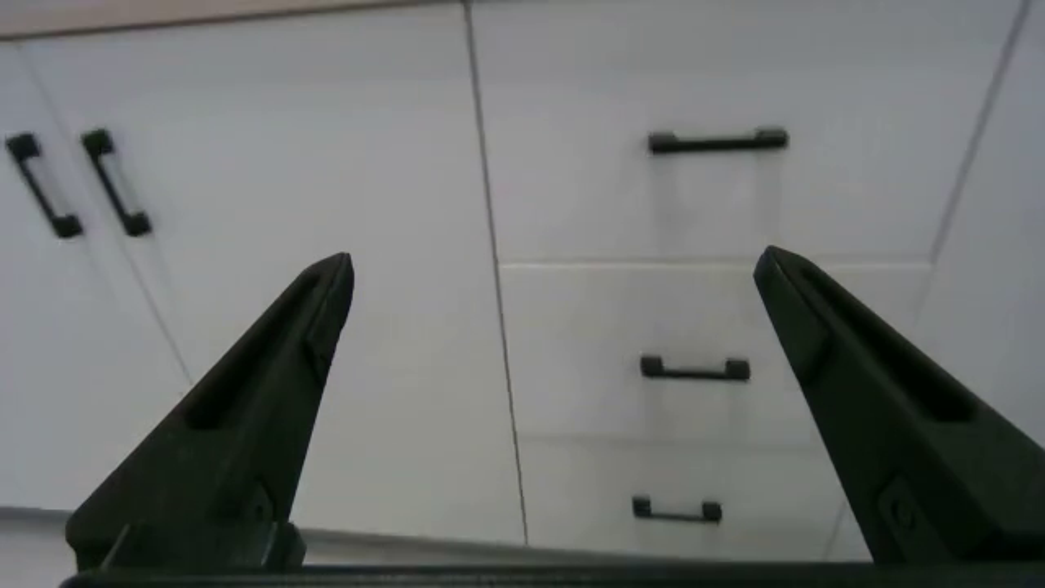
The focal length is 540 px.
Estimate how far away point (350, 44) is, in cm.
41.9
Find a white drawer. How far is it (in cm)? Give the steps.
Location: (774, 489)
Endpoints: (525, 494), (838, 510)
Span in pixels = √((838 - 525)² + (510 - 494)²) = 313 px
Physical span ≈ 36.2 cm
Distance from the camera = focal length · physical span / span in pixels = 540 · 36.2 / 313 = 62.5 cm
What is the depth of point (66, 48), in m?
0.45
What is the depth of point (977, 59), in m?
0.38
